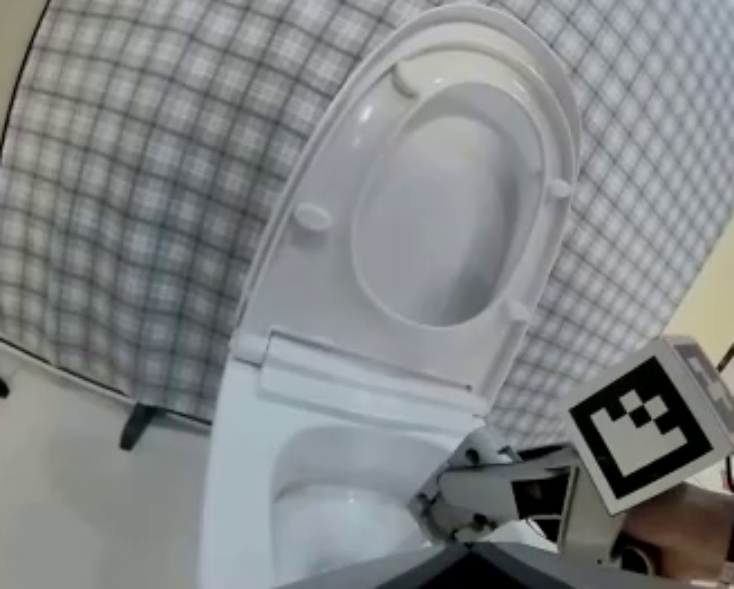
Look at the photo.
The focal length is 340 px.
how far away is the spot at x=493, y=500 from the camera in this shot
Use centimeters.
17 cm
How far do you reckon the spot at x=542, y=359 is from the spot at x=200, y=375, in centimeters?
89 cm
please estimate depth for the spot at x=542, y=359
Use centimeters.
87 cm
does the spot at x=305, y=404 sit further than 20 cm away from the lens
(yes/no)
Yes
